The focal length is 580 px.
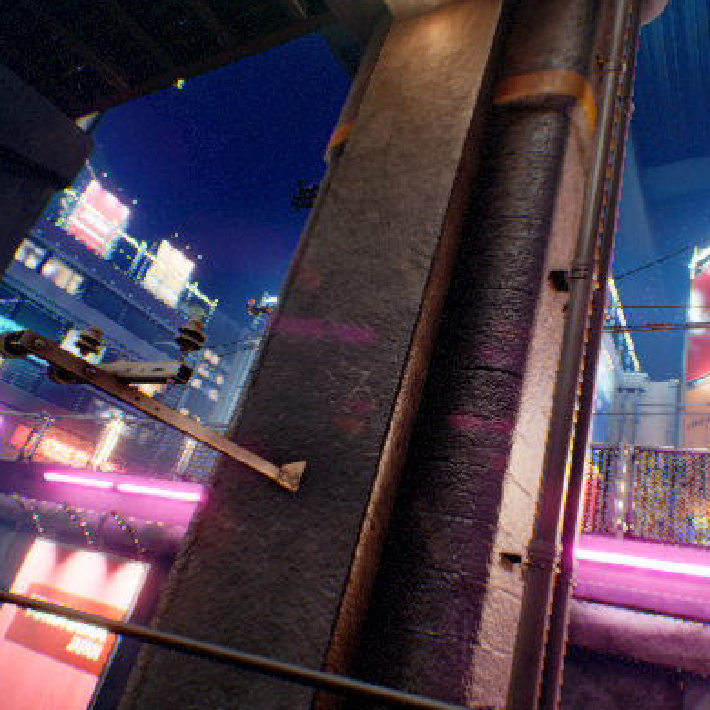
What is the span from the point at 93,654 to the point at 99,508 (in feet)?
11.3

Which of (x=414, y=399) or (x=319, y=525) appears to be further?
(x=414, y=399)

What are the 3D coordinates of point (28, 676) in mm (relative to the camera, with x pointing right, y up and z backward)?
(-4276, -4286, -8061)

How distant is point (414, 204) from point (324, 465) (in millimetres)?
2590

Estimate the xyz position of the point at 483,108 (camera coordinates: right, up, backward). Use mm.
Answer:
(1348, 2516, -5992)

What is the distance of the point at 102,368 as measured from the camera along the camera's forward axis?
351 cm

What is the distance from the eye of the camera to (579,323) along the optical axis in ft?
15.8

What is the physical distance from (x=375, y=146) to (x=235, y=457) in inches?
151

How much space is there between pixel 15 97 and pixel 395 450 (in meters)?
14.7

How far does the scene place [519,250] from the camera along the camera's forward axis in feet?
16.7

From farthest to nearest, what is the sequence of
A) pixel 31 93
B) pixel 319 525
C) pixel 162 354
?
pixel 162 354 > pixel 31 93 > pixel 319 525

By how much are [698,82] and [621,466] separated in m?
27.7

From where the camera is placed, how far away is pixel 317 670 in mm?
1391

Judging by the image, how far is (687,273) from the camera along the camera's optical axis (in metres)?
37.6

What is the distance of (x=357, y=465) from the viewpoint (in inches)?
171

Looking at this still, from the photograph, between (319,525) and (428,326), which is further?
(428,326)

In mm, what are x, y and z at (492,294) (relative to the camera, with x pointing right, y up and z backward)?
(1214, 522, -4978)

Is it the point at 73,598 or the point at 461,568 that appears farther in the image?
the point at 73,598

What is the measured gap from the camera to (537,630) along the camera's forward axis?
149 inches

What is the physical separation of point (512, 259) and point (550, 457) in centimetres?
181

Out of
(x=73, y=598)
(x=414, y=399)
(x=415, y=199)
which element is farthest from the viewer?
(x=73, y=598)

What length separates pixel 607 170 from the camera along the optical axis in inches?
220

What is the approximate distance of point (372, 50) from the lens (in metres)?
8.17
